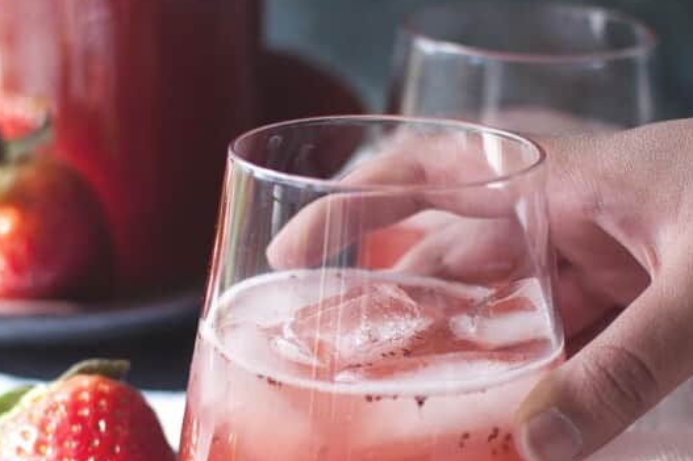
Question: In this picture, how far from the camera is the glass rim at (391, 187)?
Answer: 52.5 cm

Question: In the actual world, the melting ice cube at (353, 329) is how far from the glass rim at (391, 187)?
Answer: 3.0 cm

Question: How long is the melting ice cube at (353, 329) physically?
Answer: 3.1 cm

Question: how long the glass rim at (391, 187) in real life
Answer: 6.5 cm

